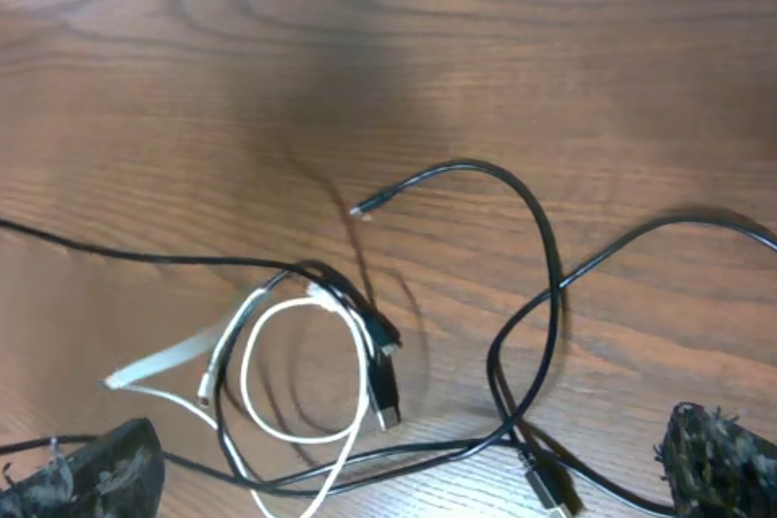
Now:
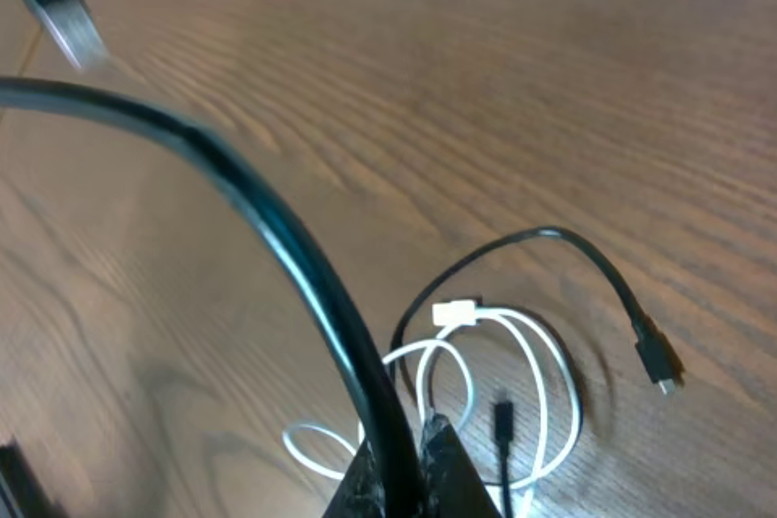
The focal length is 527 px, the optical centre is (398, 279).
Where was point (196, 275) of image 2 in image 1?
[61, 385]
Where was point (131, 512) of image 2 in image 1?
out of view
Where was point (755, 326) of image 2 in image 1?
[434, 281]
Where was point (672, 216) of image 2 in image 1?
[371, 222]
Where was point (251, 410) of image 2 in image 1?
hidden
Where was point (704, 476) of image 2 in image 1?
[433, 397]
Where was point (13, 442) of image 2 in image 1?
out of view
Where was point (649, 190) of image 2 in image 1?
[353, 208]
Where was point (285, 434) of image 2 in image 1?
hidden
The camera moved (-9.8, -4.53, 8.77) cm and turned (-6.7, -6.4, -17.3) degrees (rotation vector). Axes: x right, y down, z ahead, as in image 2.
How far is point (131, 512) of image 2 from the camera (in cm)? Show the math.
In image 1: out of view, so can't triangulate
Estimated depth ≈ 42.1 cm
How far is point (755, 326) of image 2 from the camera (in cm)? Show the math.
In image 1: (434, 281)
Lens distortion: small
Without the rotation = (434, 281) rotated by (6.7, 6.4, 17.3) degrees = (500, 239)
Shift in x = 500 - 755 = -255 px
Pixels from centre = 500 - 398 = 102 px
Depth = (focal length × move right - pixels from centre × move ahead) / shift = (527 × (-9.8) - 102 × 8.77) / (-255) = (-5164.6 - 894.54) / (-255) = -6059.14 / (-255) = 23.8 cm
